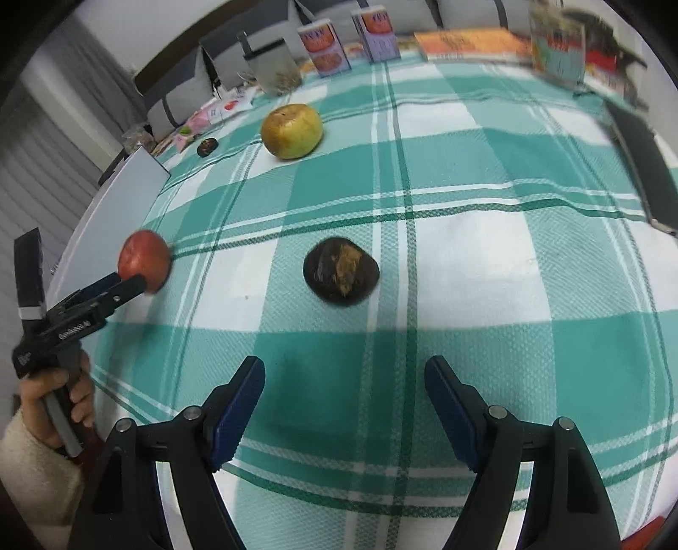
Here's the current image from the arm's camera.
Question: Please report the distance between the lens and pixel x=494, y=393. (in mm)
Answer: 104 millimetres

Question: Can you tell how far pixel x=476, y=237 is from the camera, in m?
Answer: 0.141 metres

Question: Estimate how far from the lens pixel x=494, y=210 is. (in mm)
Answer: 144 millimetres

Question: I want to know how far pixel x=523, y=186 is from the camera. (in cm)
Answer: 14.2 centimetres

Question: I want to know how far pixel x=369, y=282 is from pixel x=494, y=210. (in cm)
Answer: 9.8 centimetres

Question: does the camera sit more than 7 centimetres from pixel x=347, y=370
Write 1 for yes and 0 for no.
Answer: 1

